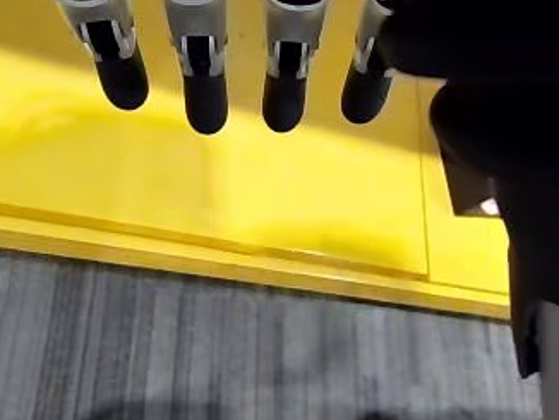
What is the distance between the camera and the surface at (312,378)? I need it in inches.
24 inches

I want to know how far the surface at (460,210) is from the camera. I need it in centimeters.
48 centimeters

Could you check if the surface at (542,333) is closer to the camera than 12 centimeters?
yes

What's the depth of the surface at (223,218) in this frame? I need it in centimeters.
41 centimeters

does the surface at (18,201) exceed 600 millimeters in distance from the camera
no

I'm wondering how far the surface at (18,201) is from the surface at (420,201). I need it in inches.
13 inches

